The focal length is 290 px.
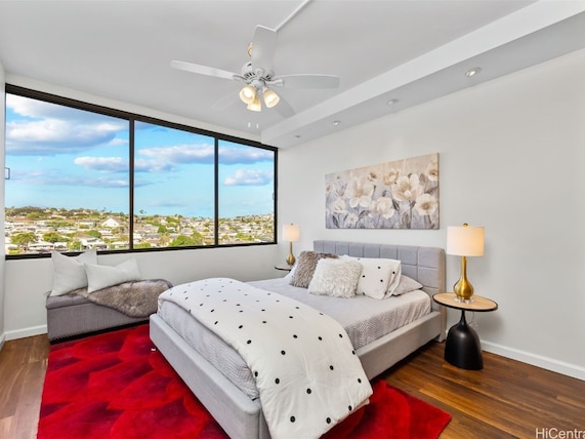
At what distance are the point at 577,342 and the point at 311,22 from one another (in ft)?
11.2

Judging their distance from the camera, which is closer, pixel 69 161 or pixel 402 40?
pixel 402 40

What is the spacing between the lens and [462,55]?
250 centimetres

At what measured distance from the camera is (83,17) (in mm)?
2300

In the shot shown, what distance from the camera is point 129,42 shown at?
2.59 m

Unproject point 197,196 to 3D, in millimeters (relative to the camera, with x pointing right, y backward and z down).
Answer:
(-1543, -4630, -372)

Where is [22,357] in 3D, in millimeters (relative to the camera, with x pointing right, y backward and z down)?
(-2564, -2706, 1307)

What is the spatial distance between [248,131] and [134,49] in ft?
8.09

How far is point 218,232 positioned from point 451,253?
3.50 m

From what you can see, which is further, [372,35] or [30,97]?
[30,97]

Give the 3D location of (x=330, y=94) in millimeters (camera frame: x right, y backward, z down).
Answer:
(478, -3607, -1568)

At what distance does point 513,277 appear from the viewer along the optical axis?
107 inches

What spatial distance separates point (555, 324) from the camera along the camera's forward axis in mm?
2488

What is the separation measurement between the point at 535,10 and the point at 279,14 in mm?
1906

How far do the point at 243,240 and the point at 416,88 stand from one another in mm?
3537

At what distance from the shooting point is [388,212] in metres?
3.64

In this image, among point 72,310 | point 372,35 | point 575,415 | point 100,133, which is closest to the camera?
point 575,415

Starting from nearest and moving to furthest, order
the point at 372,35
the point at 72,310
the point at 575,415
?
the point at 575,415
the point at 372,35
the point at 72,310

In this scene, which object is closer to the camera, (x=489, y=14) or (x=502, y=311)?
(x=489, y=14)

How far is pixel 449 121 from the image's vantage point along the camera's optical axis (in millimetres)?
3152

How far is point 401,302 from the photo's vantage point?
8.98 ft

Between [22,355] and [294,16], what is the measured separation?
3.95 m

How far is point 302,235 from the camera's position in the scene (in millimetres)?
4973
